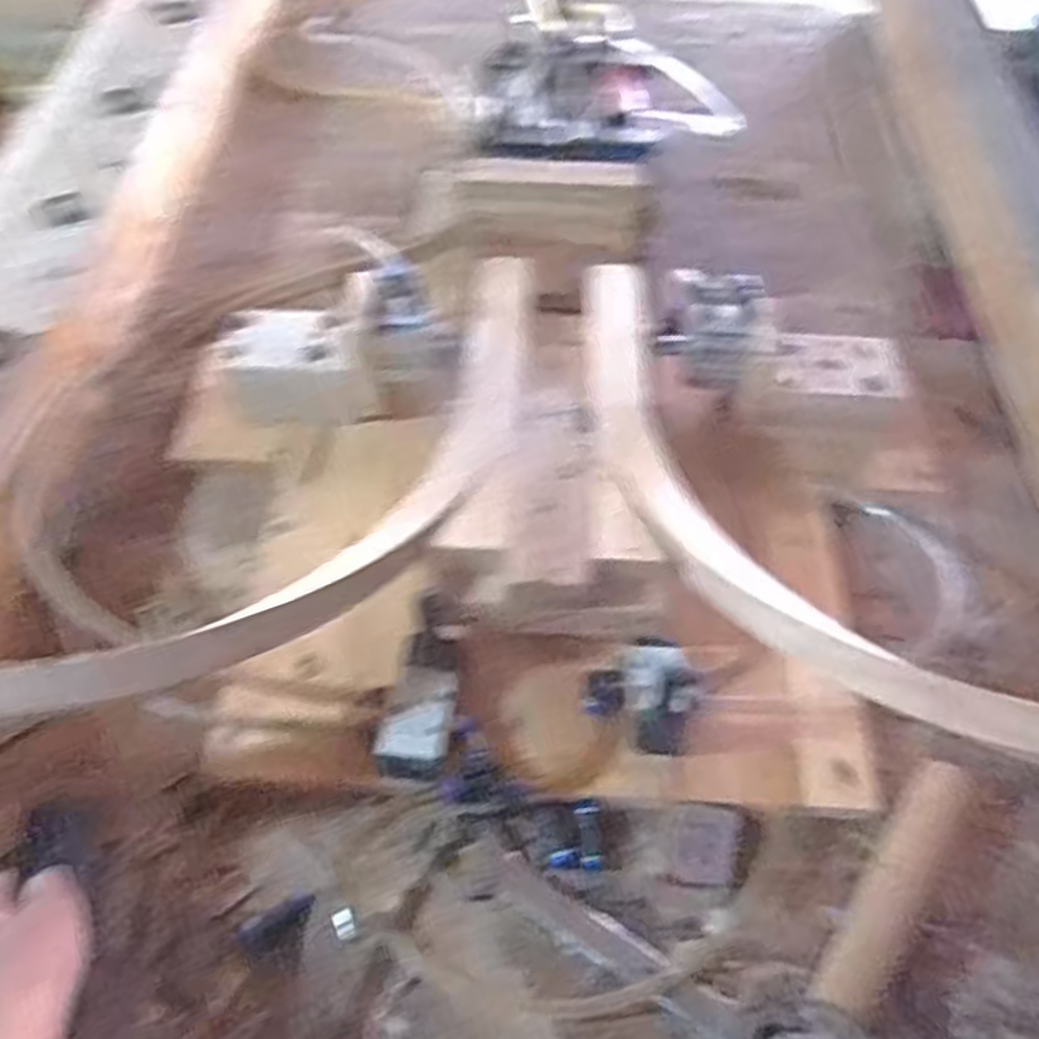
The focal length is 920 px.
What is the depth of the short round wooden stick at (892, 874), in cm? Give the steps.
Opposite edges: (956, 766), (838, 1012)
Physical span ≈ 17.8 cm
Span in pixels = sqrt((956 - 838)^2 + (1012 - 766)^2) = 273 px
Distance from the camera = focal length * physical span / span in pixels = 920 * 17.8 / 273 = 60.0 cm
